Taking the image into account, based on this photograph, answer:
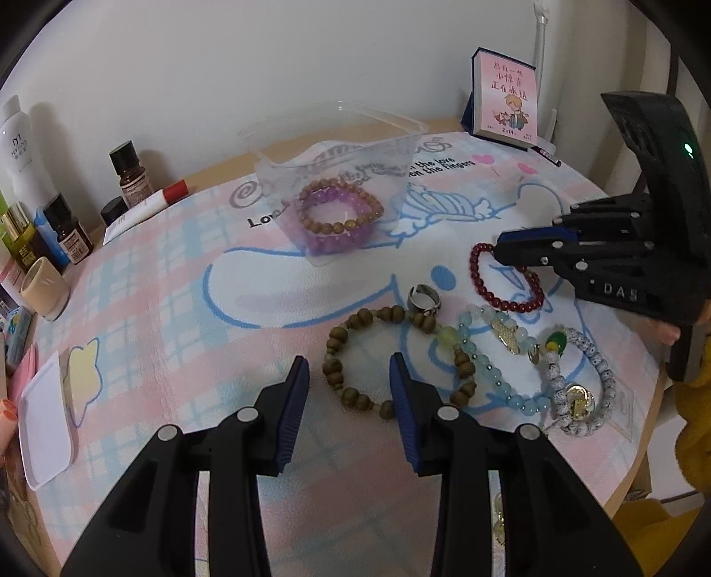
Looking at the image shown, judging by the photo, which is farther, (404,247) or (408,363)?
(404,247)

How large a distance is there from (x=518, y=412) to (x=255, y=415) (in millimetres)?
123

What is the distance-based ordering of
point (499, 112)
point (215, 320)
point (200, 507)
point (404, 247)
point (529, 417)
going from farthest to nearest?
point (499, 112), point (404, 247), point (215, 320), point (529, 417), point (200, 507)

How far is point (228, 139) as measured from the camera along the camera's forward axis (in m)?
0.282

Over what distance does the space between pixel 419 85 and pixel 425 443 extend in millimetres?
501

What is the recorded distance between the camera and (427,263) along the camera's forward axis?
0.560 ft

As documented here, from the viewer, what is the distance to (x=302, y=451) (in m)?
0.105

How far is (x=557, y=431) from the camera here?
0.336 ft

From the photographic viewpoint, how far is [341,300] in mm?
154

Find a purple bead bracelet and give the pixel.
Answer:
[325,240]

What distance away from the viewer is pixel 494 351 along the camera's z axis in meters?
0.133

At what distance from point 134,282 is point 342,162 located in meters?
0.176

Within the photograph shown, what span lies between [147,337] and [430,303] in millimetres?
175

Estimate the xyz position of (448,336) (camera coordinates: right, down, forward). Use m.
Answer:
(0.050, 0.020, 0.134)

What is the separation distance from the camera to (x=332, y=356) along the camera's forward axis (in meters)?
0.131

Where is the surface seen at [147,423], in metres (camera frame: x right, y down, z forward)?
(-0.108, 0.067, 0.104)

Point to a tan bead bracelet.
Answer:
[342, 209]

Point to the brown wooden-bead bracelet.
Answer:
(356,355)

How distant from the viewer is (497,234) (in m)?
0.194
